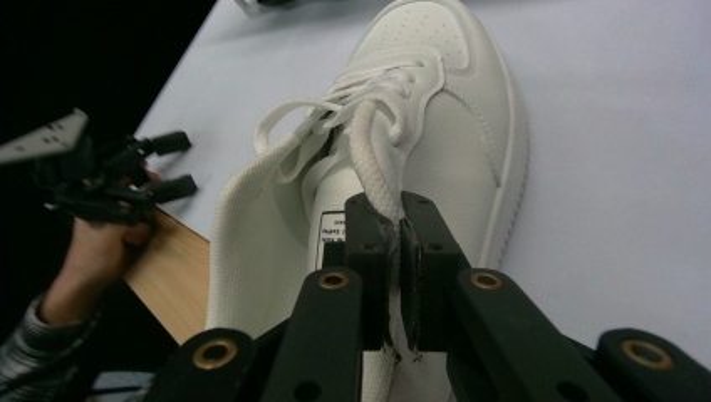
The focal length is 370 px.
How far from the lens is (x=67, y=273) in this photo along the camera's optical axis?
392mm

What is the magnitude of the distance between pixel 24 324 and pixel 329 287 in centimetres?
49.2

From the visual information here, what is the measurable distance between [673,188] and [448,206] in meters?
0.097

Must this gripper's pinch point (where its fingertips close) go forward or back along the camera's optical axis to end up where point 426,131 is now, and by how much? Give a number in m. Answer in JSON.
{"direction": "forward", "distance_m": 0.044}

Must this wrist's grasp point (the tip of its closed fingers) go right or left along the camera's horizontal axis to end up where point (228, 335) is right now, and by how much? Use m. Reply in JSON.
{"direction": "left", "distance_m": 0.029}

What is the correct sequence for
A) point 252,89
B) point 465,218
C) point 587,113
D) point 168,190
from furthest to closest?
point 252,89 → point 168,190 → point 587,113 → point 465,218

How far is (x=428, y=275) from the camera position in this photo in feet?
0.249

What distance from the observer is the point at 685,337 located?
0.438ft

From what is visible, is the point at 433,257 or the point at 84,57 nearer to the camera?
the point at 433,257

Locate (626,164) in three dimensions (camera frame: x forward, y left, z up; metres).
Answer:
(0.166, -0.125, 0.016)

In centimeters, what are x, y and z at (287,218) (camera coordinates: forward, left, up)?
(14.0, 2.6, -0.7)

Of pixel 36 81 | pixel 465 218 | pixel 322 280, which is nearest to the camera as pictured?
pixel 322 280

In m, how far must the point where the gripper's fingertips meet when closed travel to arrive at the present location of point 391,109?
0.050

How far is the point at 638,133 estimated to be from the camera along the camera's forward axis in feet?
0.554

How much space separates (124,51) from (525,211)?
1121 mm

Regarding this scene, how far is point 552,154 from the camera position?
0.616 ft

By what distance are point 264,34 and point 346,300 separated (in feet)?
1.493

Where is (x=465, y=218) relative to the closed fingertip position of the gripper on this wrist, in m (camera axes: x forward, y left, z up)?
(0.042, -0.038, -0.001)

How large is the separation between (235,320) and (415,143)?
92mm

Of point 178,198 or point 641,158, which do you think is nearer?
point 641,158

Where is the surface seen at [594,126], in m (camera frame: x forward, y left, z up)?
(0.181, -0.120, 0.037)

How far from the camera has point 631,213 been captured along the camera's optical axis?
6.22 inches

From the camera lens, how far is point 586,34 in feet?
0.668

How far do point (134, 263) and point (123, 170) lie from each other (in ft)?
0.385

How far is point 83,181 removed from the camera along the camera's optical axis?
0.355m

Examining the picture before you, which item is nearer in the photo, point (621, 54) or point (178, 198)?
point (621, 54)

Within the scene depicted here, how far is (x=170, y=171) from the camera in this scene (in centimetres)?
44.2
